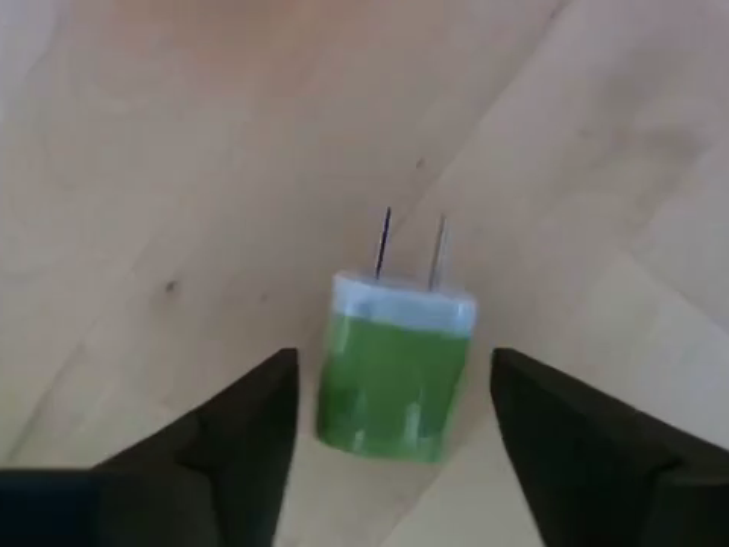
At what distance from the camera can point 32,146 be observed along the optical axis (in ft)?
0.384

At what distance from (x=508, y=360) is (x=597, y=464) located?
0.032 m

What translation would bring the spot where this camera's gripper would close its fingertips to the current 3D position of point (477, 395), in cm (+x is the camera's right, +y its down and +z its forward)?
(2.2, 1.0, 1.3)

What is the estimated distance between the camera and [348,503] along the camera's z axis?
0.125m

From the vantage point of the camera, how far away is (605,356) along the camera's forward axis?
122mm

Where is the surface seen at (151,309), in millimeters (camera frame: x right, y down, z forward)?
(-53, 9, 121)

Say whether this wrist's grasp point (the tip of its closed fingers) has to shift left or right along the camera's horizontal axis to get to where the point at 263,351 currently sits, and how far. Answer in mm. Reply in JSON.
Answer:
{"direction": "left", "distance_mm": 31}

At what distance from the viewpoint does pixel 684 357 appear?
0.402 ft

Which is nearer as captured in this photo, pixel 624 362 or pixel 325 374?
pixel 325 374

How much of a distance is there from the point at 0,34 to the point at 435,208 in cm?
11.3

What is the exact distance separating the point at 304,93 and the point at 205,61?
0.025m

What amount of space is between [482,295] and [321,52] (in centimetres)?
6.9

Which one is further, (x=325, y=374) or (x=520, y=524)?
(x=520, y=524)

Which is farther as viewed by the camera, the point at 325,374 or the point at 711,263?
the point at 711,263

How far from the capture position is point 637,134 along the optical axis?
0.386ft

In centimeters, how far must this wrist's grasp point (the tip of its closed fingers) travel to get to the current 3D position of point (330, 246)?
3.2

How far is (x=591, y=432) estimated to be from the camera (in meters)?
0.070

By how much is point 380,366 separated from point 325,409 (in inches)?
0.59

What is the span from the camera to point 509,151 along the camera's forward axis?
11.8cm

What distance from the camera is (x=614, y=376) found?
0.402 feet

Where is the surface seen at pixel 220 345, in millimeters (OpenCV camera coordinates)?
(-36, 18, 122)

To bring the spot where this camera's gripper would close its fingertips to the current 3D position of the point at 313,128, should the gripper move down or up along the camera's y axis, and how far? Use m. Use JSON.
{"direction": "up", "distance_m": 0.055}

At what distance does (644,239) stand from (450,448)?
0.070 meters

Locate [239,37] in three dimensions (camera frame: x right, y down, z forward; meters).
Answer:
(-0.030, -0.056, 0.115)

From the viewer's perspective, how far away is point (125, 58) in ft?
0.379
